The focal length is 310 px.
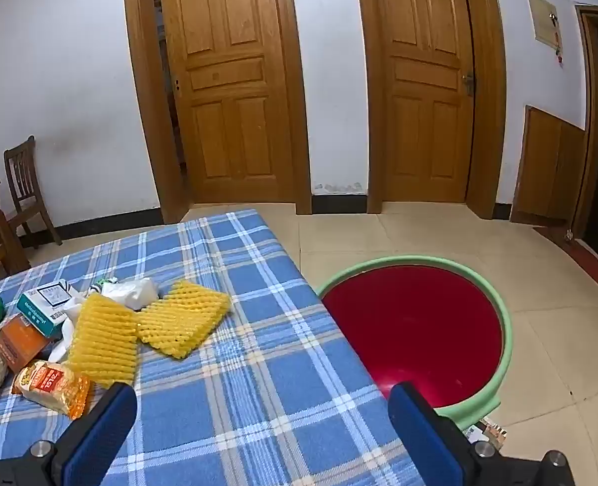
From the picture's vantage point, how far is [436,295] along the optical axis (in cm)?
40.0

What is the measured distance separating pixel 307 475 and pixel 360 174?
183.1 cm

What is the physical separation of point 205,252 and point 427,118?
2.020 meters

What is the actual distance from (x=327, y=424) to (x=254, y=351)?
90 mm

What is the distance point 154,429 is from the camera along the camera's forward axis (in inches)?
6.68

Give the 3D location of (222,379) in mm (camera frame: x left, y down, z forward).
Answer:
(58, 105, 214)

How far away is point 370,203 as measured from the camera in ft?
6.301

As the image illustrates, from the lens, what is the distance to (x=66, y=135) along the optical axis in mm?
1590

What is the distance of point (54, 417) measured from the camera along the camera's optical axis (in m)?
0.164

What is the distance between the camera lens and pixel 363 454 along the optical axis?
0.156m

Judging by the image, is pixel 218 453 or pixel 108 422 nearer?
pixel 108 422

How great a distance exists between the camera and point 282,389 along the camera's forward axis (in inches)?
8.07

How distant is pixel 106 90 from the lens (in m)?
1.496

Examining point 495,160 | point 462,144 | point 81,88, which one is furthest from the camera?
point 462,144

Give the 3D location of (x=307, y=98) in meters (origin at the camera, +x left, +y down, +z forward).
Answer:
(-0.069, -0.832, 1.618)

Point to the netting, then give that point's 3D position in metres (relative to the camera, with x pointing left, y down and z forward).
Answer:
(180, 325), at (0.105, 0.071, 0.249)

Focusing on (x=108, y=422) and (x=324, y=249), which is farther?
(x=324, y=249)

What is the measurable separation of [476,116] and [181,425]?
2.429m
